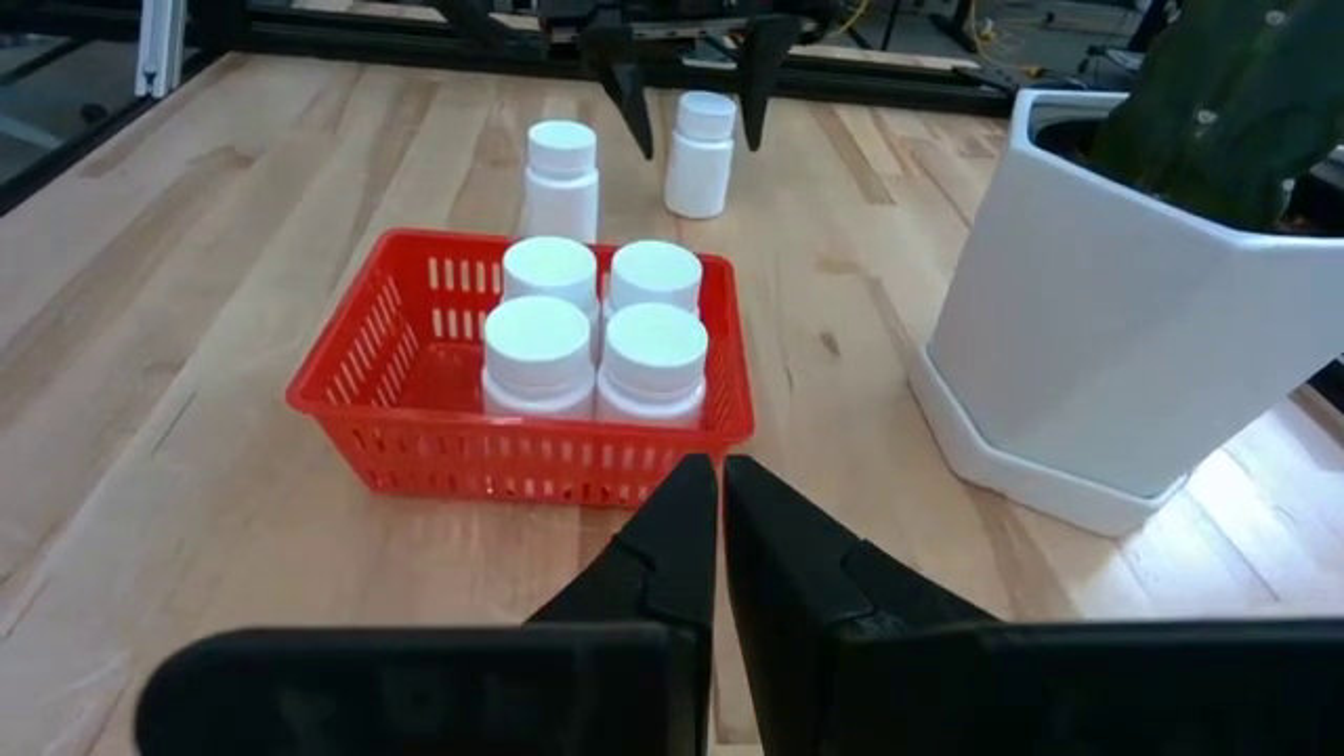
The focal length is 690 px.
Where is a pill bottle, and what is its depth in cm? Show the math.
Location: (538, 364)
Edges: (538, 297), (538, 416)
Size in pixels = 416 - 297 = 119 px
Physical size ≈ 4.2 cm
Distance = focal length * physical size / size in pixels = 690 * 4.2 / 119 = 24.4 cm
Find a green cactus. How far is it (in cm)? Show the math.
Location: (1225, 127)
Edges: (1156, 45), (1328, 154)
Size in pixels = sqrt((1328 - 1156)^2 + (154 - 45)^2) = 204 px
Physical size ≈ 6.1 cm
Distance = focal length * physical size / size in pixels = 690 * 6.1 / 204 = 20.6 cm
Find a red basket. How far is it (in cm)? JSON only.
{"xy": [385, 385], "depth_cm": 28.1}
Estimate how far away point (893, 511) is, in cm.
28.4
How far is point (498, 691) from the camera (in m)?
0.03
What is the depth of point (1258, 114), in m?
0.21
